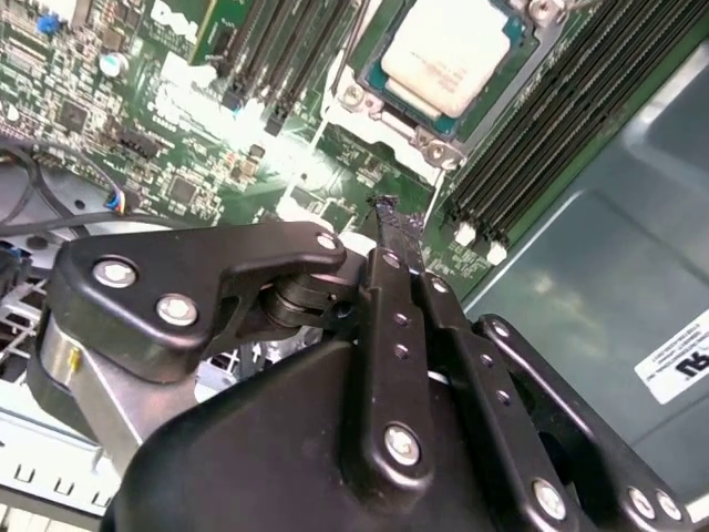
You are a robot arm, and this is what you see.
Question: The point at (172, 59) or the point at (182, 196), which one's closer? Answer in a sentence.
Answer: The point at (172, 59) is nearer.

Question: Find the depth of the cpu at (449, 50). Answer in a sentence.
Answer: The camera is 7.1 in from the cpu at (449, 50).

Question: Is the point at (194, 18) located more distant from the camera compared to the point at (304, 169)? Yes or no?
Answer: no

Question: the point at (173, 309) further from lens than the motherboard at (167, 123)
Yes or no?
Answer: no

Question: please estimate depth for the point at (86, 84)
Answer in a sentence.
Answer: Its depth is about 7.8 in.

